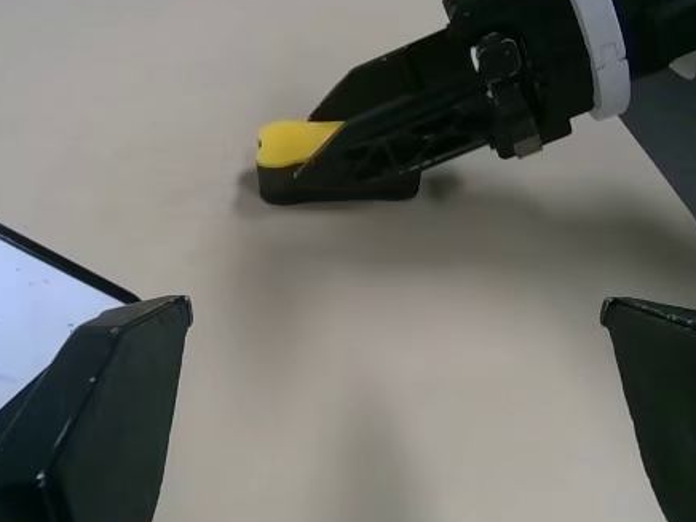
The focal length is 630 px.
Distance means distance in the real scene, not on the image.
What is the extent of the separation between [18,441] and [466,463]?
5.42 inches

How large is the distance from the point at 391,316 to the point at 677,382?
13.7 cm

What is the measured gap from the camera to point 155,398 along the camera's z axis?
8.5 cm

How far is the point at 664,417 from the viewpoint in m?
0.084

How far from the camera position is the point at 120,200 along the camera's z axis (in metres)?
0.270

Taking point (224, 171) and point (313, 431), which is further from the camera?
point (224, 171)

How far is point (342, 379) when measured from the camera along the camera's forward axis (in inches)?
7.65

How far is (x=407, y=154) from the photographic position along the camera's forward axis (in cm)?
22.6

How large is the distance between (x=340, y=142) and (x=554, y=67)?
77 mm

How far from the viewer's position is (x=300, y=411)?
0.185 m

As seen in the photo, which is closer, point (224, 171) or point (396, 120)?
point (396, 120)

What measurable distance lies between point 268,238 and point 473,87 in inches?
3.80

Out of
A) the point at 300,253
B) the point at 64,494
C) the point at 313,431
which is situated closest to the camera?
the point at 64,494

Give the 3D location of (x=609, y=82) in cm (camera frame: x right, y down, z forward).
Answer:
(8.7, -6.0, 20.6)

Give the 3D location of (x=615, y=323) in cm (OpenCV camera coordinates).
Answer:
(4.3, 1.0, 10.1)

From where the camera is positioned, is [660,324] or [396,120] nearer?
[660,324]

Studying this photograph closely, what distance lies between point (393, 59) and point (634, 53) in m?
0.088

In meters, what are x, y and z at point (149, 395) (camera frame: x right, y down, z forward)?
(-0.026, 0.018, 0.082)

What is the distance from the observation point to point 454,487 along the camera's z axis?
0.554 ft

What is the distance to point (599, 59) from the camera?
203mm

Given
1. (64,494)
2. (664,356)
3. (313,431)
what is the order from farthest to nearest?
(313,431) > (664,356) > (64,494)

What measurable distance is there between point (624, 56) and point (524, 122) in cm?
3.8

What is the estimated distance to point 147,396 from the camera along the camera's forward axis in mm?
81
